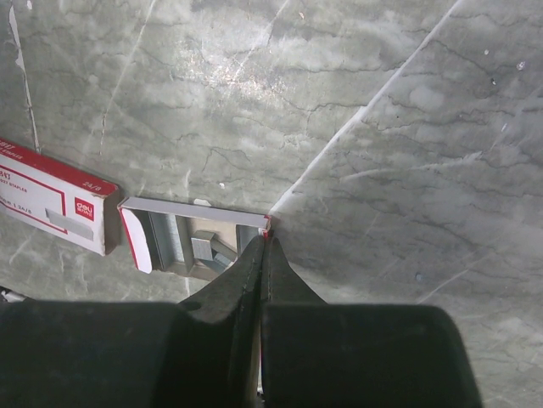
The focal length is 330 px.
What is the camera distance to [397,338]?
3.1 centimetres

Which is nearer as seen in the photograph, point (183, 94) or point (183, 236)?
point (183, 94)

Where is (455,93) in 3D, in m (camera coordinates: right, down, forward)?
(0.055, -0.033, 0.102)

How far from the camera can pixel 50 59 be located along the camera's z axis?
0.131 meters

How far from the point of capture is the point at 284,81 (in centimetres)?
11.3

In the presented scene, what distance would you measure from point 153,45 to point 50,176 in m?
0.081

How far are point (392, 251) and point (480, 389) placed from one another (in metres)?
0.098

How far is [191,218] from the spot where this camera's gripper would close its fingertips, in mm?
36

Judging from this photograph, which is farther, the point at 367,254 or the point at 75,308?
the point at 367,254

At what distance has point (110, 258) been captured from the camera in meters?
0.187

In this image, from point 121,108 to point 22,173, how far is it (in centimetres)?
6.4

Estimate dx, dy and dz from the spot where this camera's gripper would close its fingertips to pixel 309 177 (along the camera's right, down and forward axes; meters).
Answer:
(0.017, -0.028, -0.020)

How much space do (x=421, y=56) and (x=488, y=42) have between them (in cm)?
1.8

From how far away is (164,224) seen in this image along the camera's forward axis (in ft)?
0.498

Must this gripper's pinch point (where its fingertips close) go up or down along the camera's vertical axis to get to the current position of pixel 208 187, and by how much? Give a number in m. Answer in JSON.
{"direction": "up", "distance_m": 0.025}

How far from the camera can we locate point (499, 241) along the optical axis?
124mm

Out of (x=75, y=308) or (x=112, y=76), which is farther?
(x=112, y=76)

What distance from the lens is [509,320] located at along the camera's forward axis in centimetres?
14.1

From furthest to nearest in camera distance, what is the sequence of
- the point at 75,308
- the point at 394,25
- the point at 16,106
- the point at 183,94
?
the point at 16,106 > the point at 183,94 > the point at 394,25 > the point at 75,308

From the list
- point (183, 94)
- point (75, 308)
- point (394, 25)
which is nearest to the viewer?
point (75, 308)

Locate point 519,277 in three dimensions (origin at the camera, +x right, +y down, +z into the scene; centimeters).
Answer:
(9.5, 2.9, 12.9)

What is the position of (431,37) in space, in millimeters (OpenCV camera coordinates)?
(45, -48, 96)

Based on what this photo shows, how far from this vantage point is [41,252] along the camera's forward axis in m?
0.201

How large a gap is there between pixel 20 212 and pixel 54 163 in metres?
0.037

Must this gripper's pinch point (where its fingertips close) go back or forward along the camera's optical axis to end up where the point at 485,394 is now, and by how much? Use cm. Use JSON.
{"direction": "forward", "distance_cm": 1.9}

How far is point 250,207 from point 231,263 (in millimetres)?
31

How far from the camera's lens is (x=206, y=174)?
0.141 m
